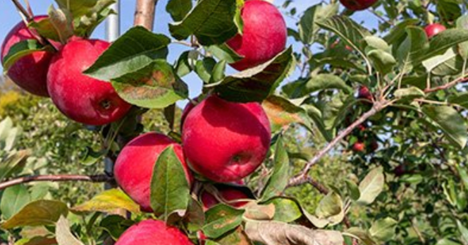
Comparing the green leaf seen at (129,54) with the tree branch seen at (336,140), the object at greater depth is the tree branch.
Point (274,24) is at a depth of 83.5 cm.
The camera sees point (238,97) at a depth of 76.4 cm.
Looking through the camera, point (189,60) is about 81.9 cm away.
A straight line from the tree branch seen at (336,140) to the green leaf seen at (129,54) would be 35.5 cm long.
